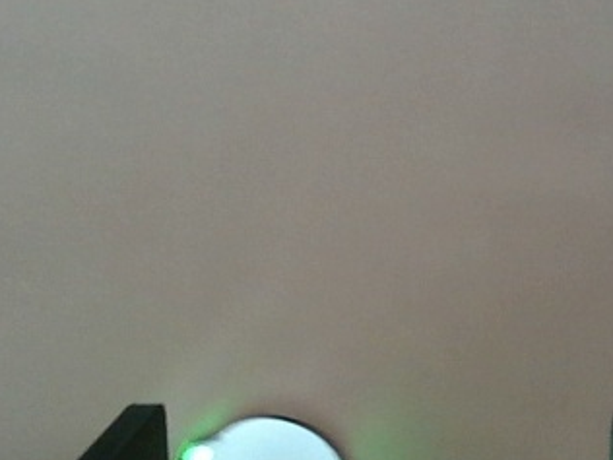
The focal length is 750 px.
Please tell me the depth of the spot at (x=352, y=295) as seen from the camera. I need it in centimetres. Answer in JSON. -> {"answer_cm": 69.0}
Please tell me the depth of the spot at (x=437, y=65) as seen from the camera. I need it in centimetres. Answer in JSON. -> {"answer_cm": 58.9}
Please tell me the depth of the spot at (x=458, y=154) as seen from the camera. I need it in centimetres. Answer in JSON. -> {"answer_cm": 61.2}
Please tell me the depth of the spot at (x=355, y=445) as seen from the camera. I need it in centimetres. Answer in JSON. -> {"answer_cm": 75.2}
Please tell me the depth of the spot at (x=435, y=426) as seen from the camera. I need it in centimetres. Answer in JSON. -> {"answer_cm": 71.9}
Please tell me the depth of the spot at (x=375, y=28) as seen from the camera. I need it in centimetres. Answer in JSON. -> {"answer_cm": 59.2}
